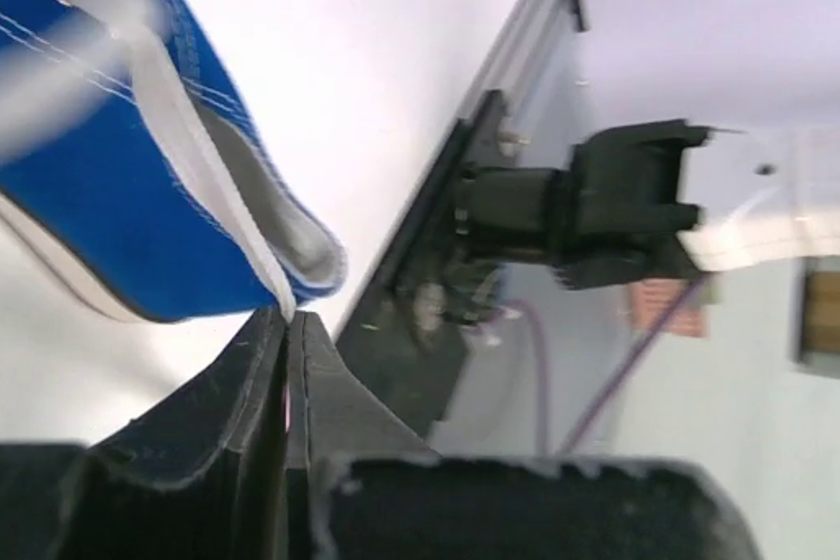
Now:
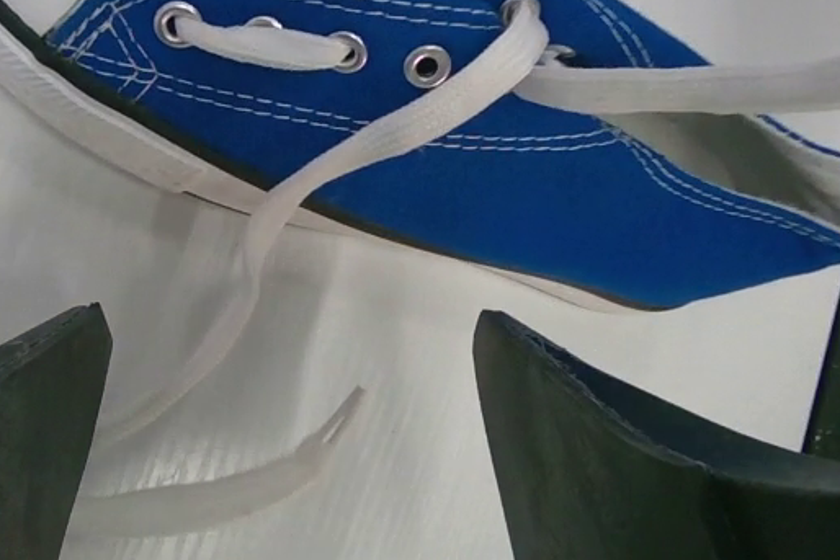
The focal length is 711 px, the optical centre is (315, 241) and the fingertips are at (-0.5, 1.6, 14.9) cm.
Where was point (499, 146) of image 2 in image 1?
[45, 51]
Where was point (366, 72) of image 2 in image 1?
out of view
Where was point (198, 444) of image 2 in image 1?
out of view
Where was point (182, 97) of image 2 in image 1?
out of view
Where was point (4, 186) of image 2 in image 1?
out of view
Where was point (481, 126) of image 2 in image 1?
[32, 20]
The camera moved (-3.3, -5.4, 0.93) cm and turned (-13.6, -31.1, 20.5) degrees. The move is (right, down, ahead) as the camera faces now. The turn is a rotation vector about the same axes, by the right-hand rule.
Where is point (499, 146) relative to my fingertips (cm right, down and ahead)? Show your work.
Same point in image 1: (45, 51)
Lens distortion: small
With the camera's turn undone = (45, 51) rotated by (13.6, 31.1, -20.5) degrees = (352, -81)
Disparity in y = -81 − 146 = -227 px
Pixels from centre = -81 − 241 = -322 px
Depth = (focal length × move down − pixels from centre × move ahead) ÷ disparity = (711 × (-5.4) − (-322) × 0.93) ÷ (-227) = (-3839.4 − (-299.46)) ÷ (-227) = -3539.94 ÷ (-227) = 15.6 cm
Right of the camera = (x − centre x) × depth ÷ focal length = (499 − 315) × 15.6 ÷ 711 = 4.0 cm
Down from the camera = (y − centre y) × depth ÷ focal length = (146 − 241) × 15.6 ÷ 711 = -2.1 cm
Offset = (right, down, depth) − fingertips = (4.0, -2.1, 15.6) − (-0.5, 1.6, 14.9) = (4.5, -3.7, 0.7) cm
Would closing now pinch that exact spot? no
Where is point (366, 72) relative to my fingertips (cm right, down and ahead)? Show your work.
Same point in image 1: out of view, so can't triangulate
Depth by eye ≈ 14.9 cm
Right of the camera = (x − centre x) × depth ÷ focal length = (366 − 315) × 14.9 ÷ 711 = 1.1 cm
Down from the camera = (y − centre y) × depth ÷ focal length = (72 − 241) × 14.9 ÷ 711 = -3.5 cm
Offset = (right, down, depth) − fingertips = (1.1, -3.5, 14.9) − (-0.5, 1.6, 14.9) = (1.6, -5.1, 0.0) cm
Would closing now pinch that exact spot? no
